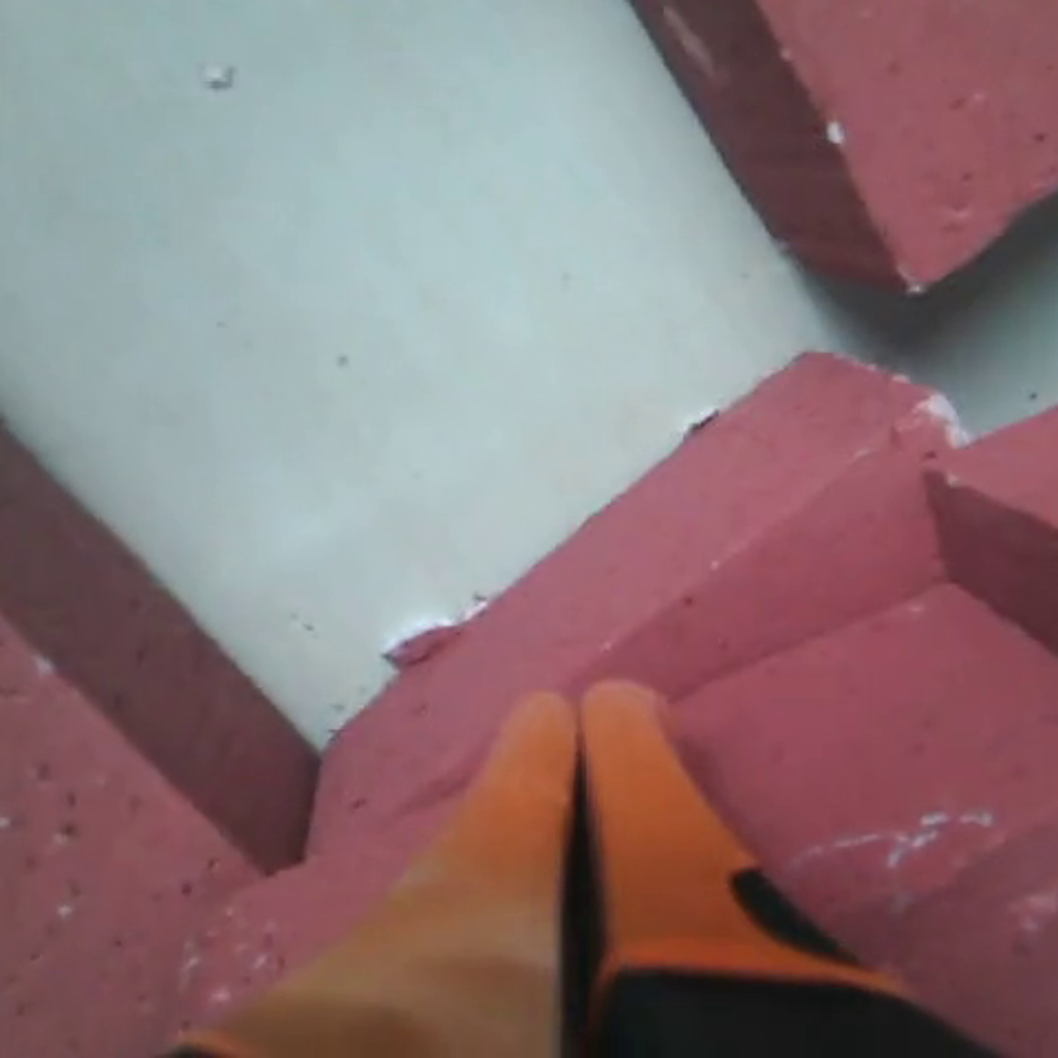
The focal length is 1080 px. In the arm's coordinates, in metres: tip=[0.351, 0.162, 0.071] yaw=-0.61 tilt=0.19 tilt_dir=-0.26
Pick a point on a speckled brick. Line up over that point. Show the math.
Speckled brick: at (51, 871)
Going straight down, the gripper lands at: (500, 523)
Error right in the image ≈ -0.066 m
Error up in the image ≈ -0.028 m
Image right, in the arm's axes = (cos(yaw), sin(yaw)) = (cos(-0.61), sin(-0.61)) = (0.820, -0.573)
Image up, in the arm's axes = (-sin(yaw), cos(yaw)) = (0.573, 0.820)
Move = error right * image right + error up * image up = -0.066 * (0.820, -0.573) + (-0.028) * (0.573, 0.820) = (-0.070, 0.015) m
Target = tip + move = (0.351, 0.162) + (-0.070, 0.015) = (0.281, 0.177) m
Length of the move = sqrt((-0.070)^2 + 0.015^2) = 0.072 m
Already lined up (within 0.02 m)? 0.072 >= 0.02, so no
